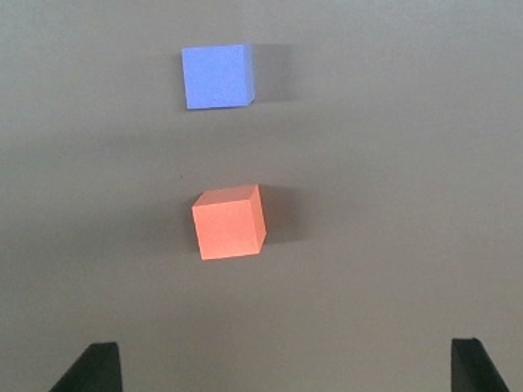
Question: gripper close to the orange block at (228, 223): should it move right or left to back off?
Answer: right

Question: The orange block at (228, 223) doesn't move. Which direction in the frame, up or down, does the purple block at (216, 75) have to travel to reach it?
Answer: down

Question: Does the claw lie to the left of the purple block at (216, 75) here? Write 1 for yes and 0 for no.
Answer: 0

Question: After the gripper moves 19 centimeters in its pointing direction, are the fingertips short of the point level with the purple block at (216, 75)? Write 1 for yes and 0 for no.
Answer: 1

